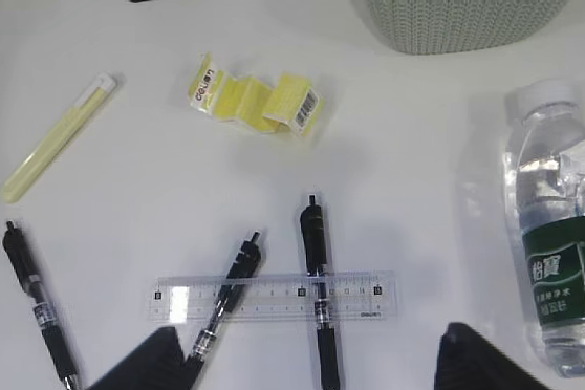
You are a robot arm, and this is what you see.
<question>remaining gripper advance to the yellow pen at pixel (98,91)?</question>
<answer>About 12.9 inches.</answer>
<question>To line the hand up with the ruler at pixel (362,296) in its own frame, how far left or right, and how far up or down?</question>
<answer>1.6 inches right, 4.2 inches down.</answer>
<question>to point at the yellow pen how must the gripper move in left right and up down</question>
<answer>6.3 inches left, 0.2 inches up.</answer>
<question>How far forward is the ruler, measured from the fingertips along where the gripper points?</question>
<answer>About 7.5 inches.</answer>
